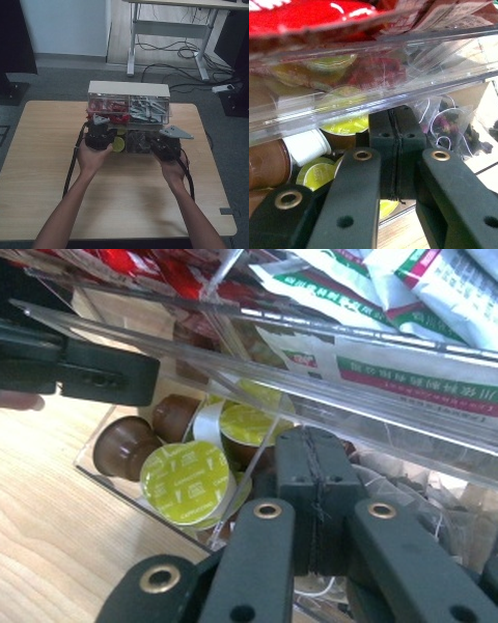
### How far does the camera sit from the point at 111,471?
25.6 centimetres

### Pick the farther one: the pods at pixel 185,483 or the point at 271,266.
the pods at pixel 185,483

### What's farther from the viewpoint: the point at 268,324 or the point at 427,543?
the point at 268,324

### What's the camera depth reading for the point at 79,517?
31.8 centimetres

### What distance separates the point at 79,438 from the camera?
40.8 centimetres

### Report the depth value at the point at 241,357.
15.8 centimetres

